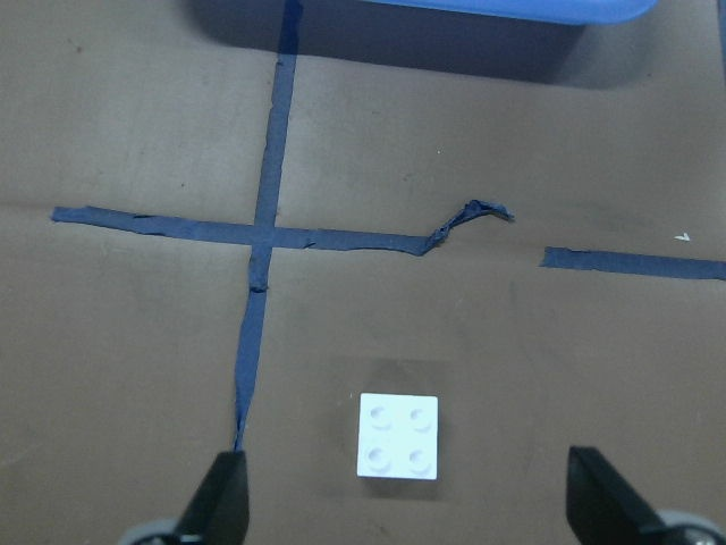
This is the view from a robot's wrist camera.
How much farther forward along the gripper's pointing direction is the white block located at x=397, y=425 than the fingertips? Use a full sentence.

Moving straight along its axis, the tool tip reaches the level of the white block located at x=397, y=425 after 54mm.

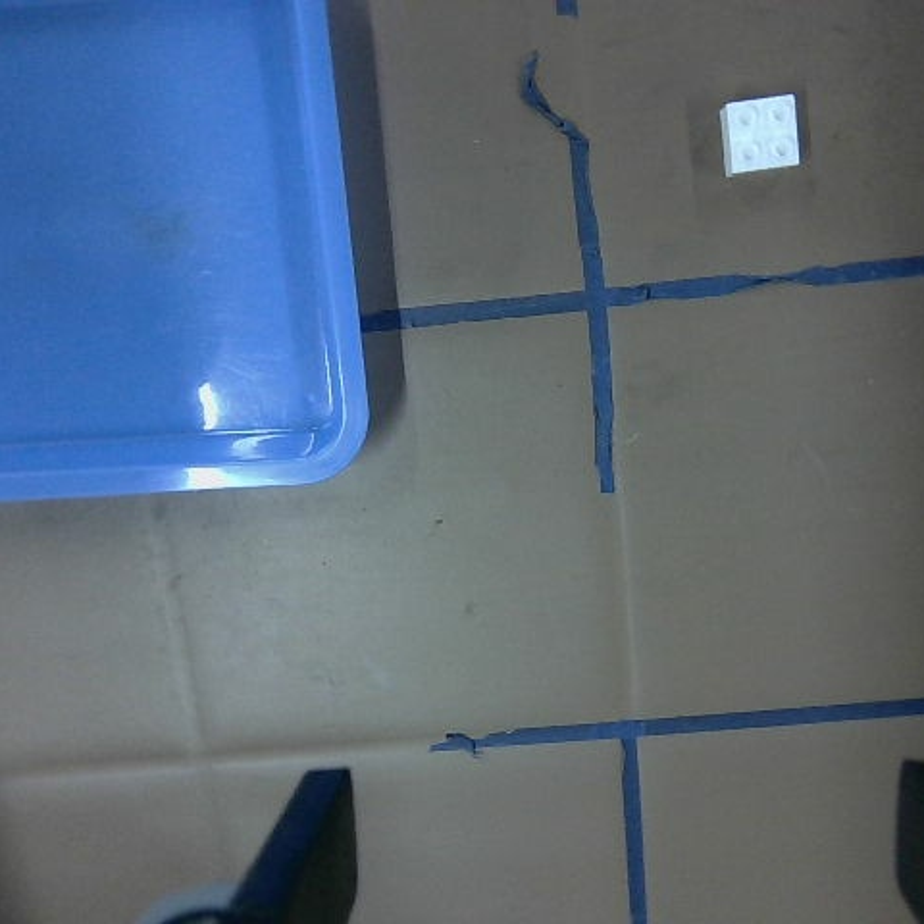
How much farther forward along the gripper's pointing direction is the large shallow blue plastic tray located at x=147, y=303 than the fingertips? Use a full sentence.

Moving straight along its axis, the tool tip reaches the level of the large shallow blue plastic tray located at x=147, y=303 after 310mm.

